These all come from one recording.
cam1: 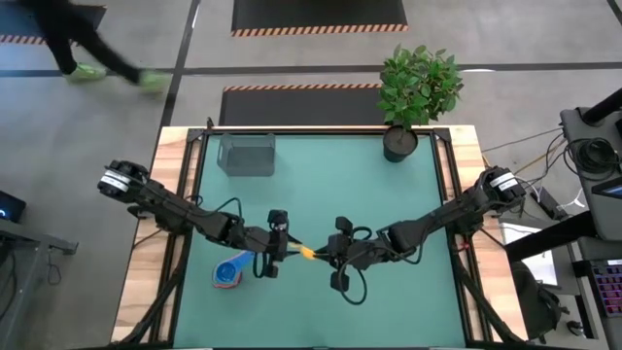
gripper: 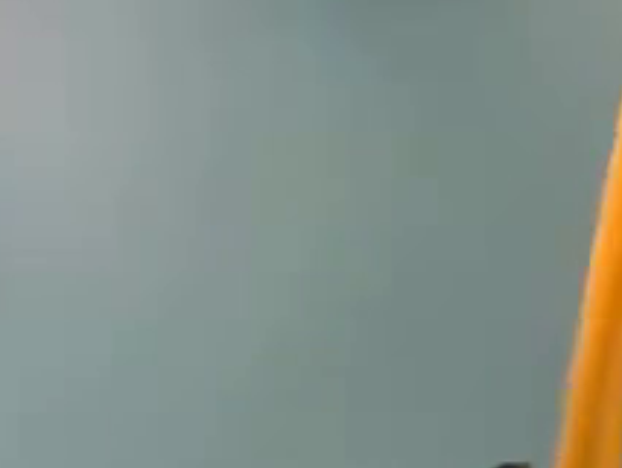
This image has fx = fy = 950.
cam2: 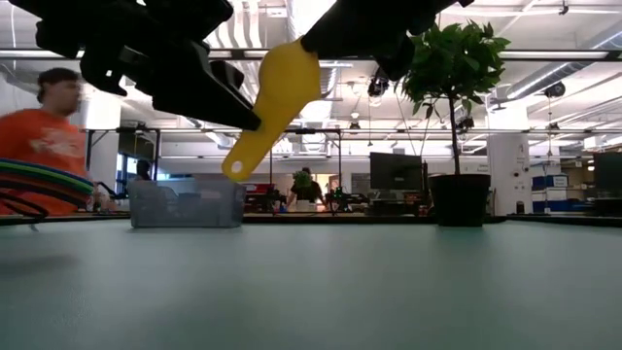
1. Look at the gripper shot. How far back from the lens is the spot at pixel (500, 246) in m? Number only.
0.271
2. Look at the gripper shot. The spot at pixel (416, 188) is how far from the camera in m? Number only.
0.303
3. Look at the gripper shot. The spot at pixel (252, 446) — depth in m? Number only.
0.254
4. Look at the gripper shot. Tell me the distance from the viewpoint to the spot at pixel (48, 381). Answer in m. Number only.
0.301
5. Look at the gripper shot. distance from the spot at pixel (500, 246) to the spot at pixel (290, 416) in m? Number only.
0.076
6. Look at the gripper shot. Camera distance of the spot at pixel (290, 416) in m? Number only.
0.256
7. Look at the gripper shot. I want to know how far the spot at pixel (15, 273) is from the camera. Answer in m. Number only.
0.347
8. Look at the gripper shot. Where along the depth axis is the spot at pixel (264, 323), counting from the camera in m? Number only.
0.285
